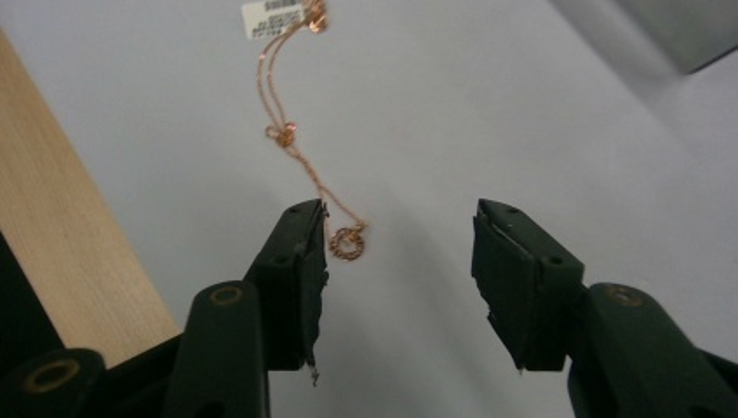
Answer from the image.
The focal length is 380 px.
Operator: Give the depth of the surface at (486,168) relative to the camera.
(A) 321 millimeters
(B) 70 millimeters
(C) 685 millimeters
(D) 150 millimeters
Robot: D
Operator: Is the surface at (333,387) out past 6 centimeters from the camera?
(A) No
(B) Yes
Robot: B
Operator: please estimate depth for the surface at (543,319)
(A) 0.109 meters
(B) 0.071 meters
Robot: B
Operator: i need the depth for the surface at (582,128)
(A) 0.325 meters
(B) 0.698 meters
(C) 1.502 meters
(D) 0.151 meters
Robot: D
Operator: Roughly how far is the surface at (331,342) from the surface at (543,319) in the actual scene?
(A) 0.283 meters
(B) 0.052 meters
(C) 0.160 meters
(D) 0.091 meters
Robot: D
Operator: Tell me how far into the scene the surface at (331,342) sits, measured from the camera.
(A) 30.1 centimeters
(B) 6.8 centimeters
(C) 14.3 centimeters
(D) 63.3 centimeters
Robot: C
